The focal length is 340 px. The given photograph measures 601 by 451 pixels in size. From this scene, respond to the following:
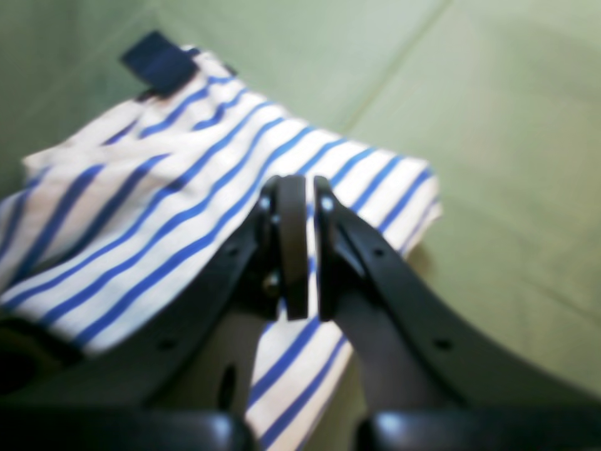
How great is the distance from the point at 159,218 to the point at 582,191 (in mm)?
283

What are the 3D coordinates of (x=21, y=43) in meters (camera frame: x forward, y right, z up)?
(0.318, -0.258, 0.168)

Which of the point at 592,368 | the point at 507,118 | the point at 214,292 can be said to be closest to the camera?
the point at 214,292

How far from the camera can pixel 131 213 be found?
8.49 inches

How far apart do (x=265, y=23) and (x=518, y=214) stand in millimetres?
262

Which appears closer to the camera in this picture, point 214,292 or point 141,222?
point 214,292

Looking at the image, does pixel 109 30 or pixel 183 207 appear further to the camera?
pixel 109 30

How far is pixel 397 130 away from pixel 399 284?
212mm

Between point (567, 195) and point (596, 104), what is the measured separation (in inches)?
3.49

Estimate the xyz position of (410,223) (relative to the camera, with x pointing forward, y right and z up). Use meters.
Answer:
(0.200, 0.064, 0.001)

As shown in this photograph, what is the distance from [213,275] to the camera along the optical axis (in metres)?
0.078

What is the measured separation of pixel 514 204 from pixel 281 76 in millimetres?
203

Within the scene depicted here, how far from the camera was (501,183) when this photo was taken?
0.780 feet

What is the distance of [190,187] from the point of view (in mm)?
222

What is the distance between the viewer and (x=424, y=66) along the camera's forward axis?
28.1 cm

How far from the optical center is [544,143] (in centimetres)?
24.8

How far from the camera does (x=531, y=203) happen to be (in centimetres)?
23.1

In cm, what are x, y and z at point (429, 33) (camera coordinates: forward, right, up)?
(29.4, 11.1, 16.6)

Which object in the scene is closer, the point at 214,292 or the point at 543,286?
the point at 214,292

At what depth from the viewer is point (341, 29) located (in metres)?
0.301

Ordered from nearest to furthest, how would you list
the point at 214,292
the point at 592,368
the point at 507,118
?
the point at 214,292
the point at 592,368
the point at 507,118

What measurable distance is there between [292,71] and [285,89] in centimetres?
2.1

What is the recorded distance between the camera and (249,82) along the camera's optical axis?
0.285m
